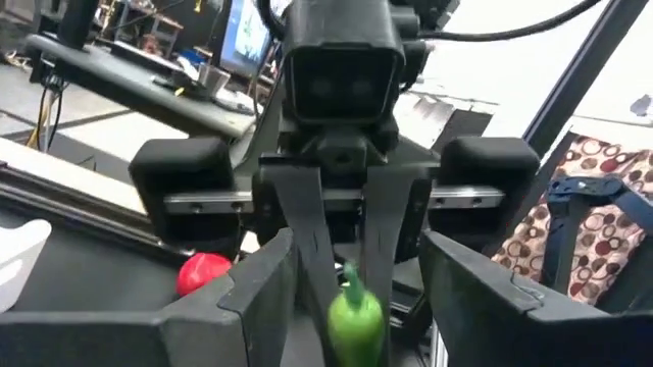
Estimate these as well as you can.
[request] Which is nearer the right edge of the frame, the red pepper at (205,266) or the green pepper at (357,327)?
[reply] the green pepper
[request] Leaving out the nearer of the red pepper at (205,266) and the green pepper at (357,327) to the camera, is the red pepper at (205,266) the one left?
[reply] yes
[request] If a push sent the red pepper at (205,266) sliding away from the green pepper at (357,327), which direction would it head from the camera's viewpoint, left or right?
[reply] left
